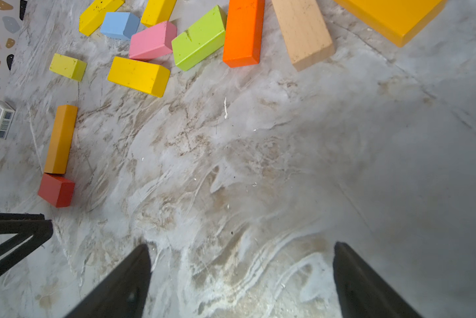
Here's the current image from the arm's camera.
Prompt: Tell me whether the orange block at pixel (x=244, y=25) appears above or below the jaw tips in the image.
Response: Above

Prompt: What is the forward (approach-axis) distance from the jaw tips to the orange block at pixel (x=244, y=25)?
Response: 138 mm

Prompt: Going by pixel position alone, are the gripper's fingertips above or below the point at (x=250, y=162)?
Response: Below

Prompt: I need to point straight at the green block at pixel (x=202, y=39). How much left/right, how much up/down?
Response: Left 39 mm; up 65 mm

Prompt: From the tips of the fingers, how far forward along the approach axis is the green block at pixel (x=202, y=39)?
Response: 155 mm

